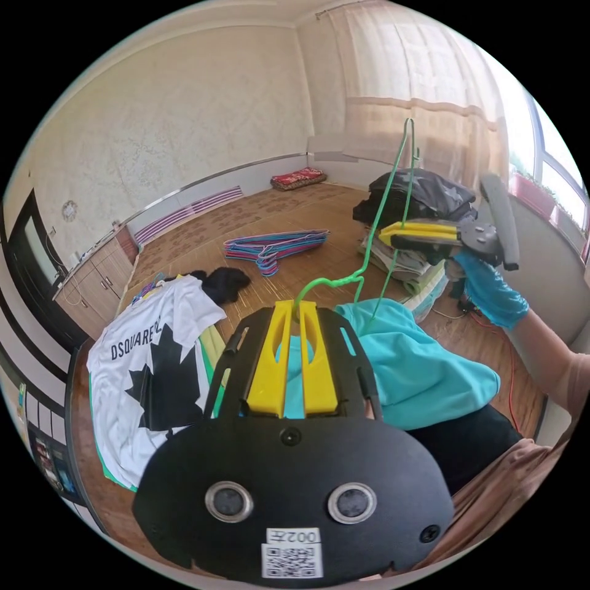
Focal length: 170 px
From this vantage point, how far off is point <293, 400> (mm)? The camera is 337 millimetres from point <293, 400>.
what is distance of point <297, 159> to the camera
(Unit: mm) About 1967 millimetres from the camera.
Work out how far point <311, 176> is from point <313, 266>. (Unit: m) It comes to 1.78 metres.
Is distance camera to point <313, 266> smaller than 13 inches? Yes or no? no
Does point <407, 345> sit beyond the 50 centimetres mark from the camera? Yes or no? no
